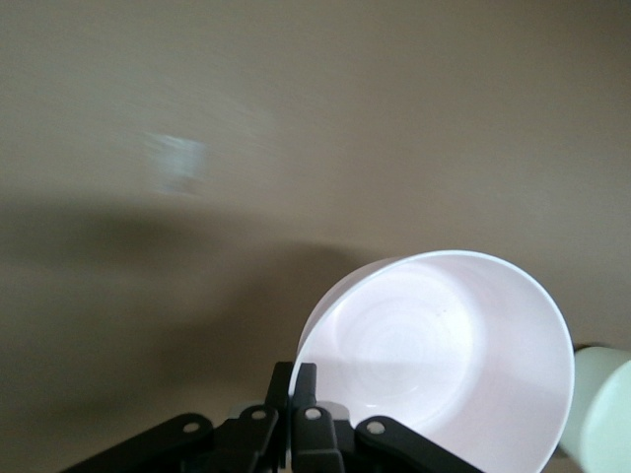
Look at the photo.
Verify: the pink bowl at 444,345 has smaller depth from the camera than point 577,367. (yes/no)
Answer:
Yes.
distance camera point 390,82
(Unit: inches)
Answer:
9.6 inches.
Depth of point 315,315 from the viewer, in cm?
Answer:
15.2 centimeters.
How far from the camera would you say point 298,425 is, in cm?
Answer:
11.2 centimeters.
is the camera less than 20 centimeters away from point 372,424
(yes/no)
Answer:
Yes.
